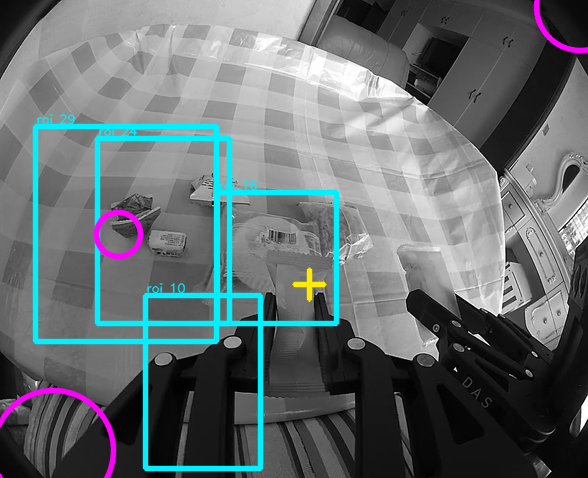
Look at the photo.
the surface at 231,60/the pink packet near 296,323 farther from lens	the surface at 231,60
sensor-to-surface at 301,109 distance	407 mm
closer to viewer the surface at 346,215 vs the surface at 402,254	the surface at 402,254
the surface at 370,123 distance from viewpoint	445 mm
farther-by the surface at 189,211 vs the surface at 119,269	60 mm
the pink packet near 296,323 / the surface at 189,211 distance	179 mm
